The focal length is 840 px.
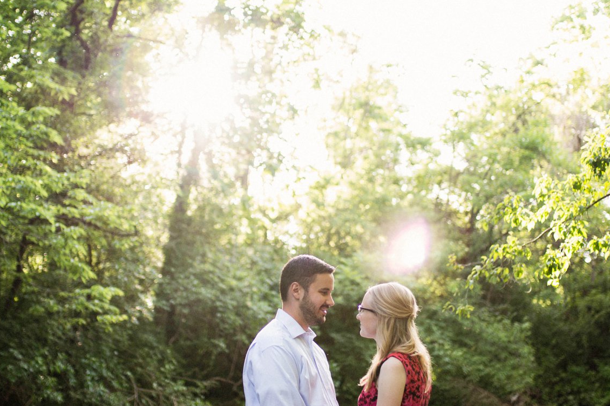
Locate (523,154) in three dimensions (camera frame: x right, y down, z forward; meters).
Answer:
(6.42, -1.43, 24.53)

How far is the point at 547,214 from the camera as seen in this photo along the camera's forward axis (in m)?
8.99

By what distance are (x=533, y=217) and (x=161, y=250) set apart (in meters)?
11.6

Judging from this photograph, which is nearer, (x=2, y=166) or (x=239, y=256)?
(x=2, y=166)

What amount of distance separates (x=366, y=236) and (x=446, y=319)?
3222mm

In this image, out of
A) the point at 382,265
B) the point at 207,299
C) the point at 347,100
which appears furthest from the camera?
the point at 347,100

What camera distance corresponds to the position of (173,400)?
56.4 ft

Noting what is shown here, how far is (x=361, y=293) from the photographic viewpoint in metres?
21.6

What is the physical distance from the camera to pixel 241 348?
20.3m

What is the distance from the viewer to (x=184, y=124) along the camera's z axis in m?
19.7

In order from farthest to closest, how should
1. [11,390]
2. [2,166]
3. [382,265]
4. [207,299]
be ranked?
1. [382,265]
2. [207,299]
3. [11,390]
4. [2,166]

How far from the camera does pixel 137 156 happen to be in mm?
18289

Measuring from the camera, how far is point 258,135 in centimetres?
1965

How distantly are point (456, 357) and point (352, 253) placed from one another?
14.0 feet

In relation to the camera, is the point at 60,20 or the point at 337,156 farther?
the point at 337,156

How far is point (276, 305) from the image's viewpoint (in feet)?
69.6

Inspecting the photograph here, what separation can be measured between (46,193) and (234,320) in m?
7.00

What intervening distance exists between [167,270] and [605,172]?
1241cm

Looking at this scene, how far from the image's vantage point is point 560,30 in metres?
28.7

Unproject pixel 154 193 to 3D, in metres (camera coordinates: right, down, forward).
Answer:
(-3.36, -0.22, 18.71)

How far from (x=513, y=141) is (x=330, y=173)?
20.4ft

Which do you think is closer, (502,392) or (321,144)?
(502,392)

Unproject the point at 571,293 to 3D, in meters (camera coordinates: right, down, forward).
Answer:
(7.95, 2.70, 25.12)
